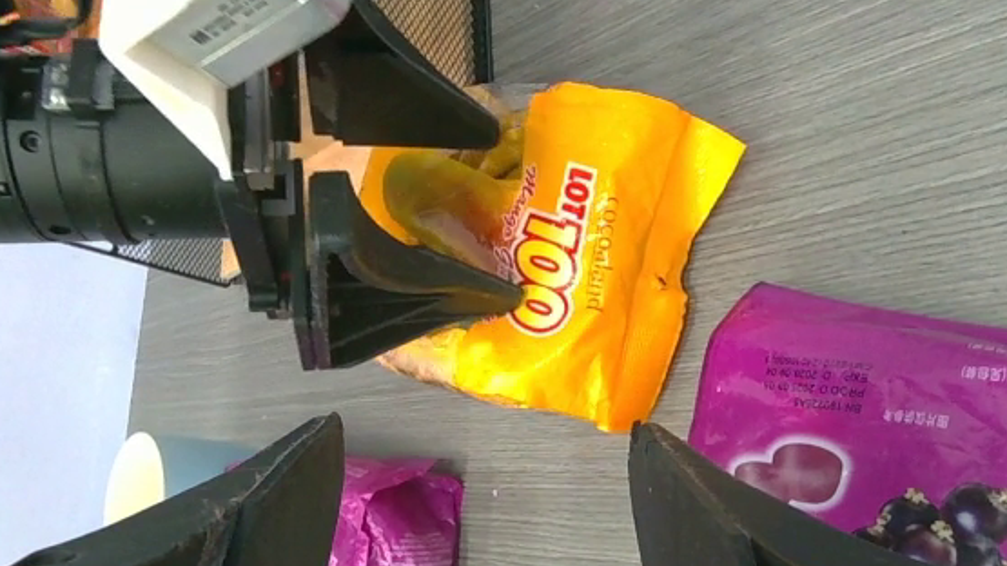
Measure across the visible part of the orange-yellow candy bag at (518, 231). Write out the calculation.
Physical size ≈ 15.0 cm
Endpoints: (364, 183), (680, 283)
Size in pixels = √((680 − 364)² + (283 − 183)²) = 331 px
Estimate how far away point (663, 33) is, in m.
0.33
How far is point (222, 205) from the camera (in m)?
0.19
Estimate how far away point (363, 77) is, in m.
0.26
